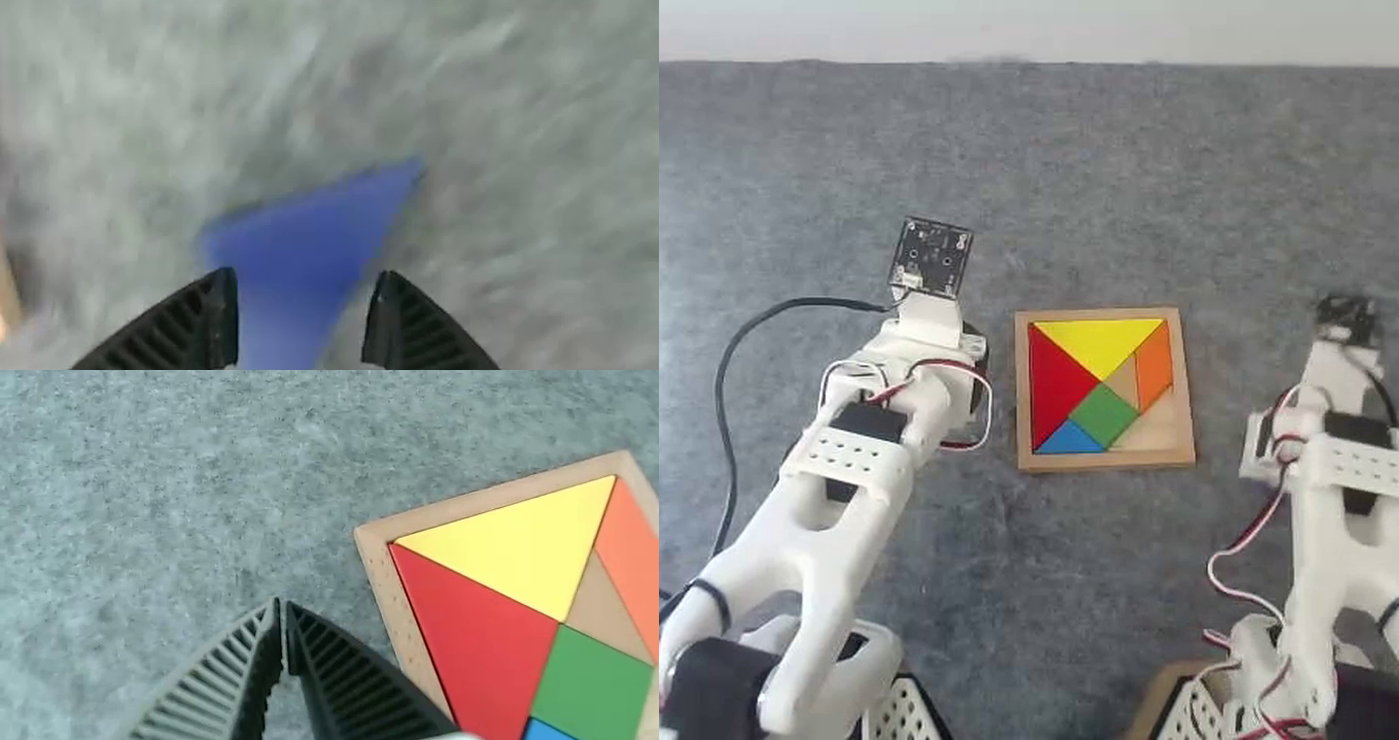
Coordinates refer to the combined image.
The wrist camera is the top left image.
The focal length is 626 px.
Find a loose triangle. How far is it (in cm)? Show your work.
Location: (305, 235)
Edge pixels: (212, 223), (349, 300)
Size in the image = sqrt((349 - 212)^2 + (300 - 223)^2) = 157 px
Physical size: about 3.4 cm
Depth = focal length * physical size / size in the image = 626 * 3.4 / 157 = 13.6 cm
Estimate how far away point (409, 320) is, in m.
0.111
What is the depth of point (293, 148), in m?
0.135
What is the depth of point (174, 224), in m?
0.140
